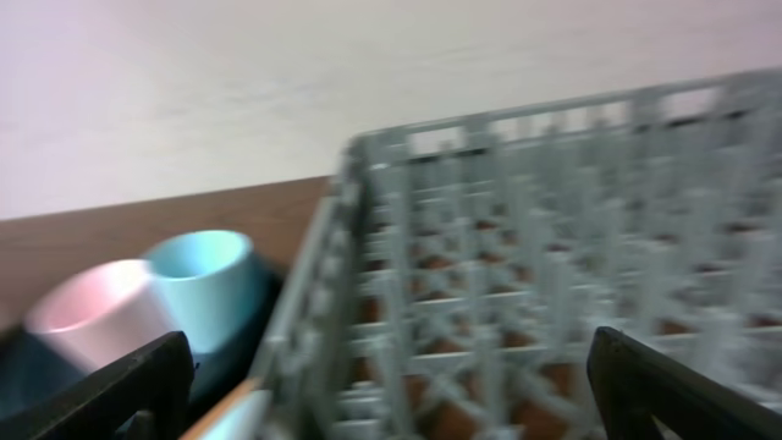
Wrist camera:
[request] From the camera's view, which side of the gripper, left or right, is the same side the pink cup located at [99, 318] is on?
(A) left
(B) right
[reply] (A) left
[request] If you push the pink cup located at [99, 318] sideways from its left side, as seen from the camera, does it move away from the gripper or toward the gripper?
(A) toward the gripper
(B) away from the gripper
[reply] (A) toward the gripper
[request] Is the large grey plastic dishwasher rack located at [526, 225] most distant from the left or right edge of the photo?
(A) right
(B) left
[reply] (B) left
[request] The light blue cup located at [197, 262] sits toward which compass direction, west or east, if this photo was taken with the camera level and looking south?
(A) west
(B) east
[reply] (B) east
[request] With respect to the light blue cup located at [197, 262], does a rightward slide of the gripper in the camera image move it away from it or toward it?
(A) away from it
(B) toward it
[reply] (A) away from it
